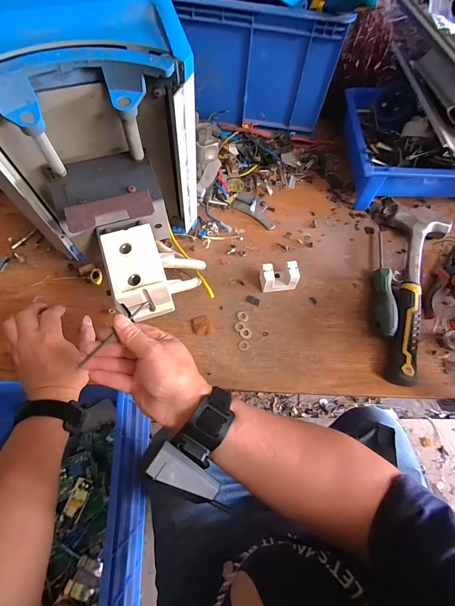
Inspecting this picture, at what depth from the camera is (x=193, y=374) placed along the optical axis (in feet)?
0.928

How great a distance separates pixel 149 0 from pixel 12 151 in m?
0.189

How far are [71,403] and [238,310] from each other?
25.1 centimetres

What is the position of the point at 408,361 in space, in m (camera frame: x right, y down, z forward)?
(0.243, 0.080, 0.396)

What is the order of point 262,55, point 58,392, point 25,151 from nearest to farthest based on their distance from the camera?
point 25,151, point 58,392, point 262,55

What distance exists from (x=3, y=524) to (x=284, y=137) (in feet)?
2.205

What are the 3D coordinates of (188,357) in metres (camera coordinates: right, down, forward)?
(-0.040, 0.056, 0.295)

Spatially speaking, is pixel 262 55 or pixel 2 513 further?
pixel 262 55

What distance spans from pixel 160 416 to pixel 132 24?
35.6 centimetres

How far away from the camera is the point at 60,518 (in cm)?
72.2

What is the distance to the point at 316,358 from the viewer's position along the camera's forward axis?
41.7 centimetres

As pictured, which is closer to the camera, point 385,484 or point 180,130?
point 385,484

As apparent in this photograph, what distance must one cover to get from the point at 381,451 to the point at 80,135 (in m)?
0.667

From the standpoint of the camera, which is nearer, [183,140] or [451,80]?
[183,140]

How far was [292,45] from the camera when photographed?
47.4 centimetres

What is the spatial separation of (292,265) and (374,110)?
301mm

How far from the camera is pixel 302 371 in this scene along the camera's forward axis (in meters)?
0.411

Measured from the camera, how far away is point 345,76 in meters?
0.566

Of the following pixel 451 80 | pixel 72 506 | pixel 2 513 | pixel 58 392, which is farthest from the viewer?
pixel 72 506

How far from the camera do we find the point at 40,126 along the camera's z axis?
10.44 inches

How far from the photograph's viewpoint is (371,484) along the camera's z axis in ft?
0.814

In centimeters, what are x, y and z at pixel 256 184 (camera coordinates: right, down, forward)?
(5.2, -21.5, 54.5)

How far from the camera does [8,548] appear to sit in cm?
22.7
